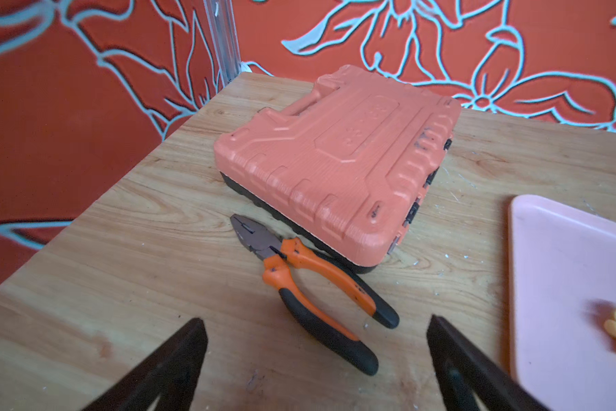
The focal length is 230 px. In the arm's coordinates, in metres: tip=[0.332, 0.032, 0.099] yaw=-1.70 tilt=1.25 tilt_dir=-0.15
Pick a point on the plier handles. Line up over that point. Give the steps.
Plier handles: pixel (316, 320)
Spot straight below the gripper: (309, 373)
Gap right in the picture ≈ 0.005 m
Gap up in the picture ≈ 0.026 m
Picture right, in the arm's axes = (cos(yaw), sin(yaw)) = (cos(-1.70), sin(-1.70)) = (-0.129, -0.992)
Picture up, in the arm's axes = (-sin(yaw), cos(yaw)) = (0.992, -0.129)
Move = gap right * picture right + gap up * picture up = 0.005 * (-0.129, -0.992) + 0.026 * (0.992, -0.129) = (0.025, -0.008) m
Target = tip + move = (0.332, 0.032) + (0.025, -0.008) = (0.357, 0.024) m
Length of the move = sqrt(0.025^2 + (-0.008)^2) = 0.026 m
Lined up already (within 0.02 m)? 0.026 >= 0.02, so no
